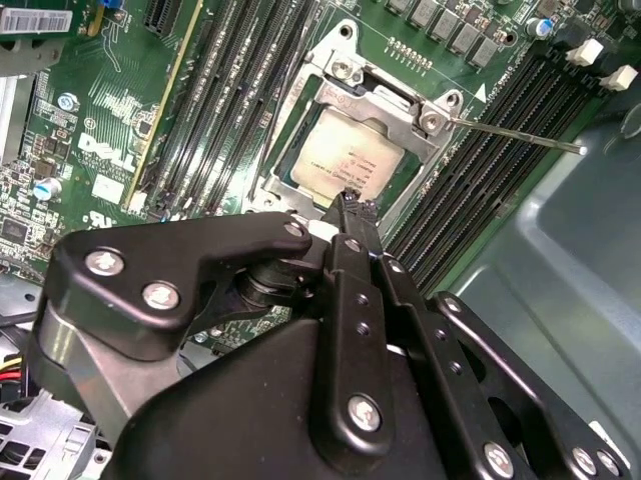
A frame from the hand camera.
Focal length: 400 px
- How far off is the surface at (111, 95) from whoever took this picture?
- 0.172 metres
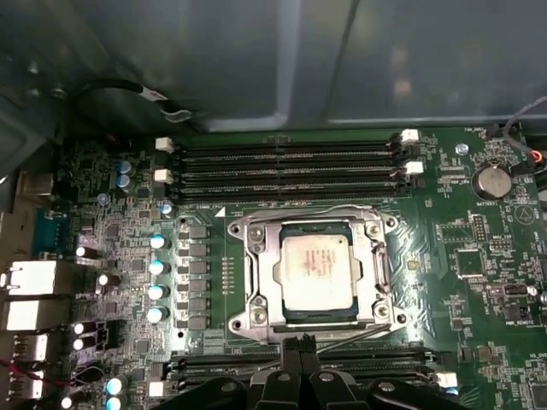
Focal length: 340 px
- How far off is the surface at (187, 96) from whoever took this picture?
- 0.186 metres
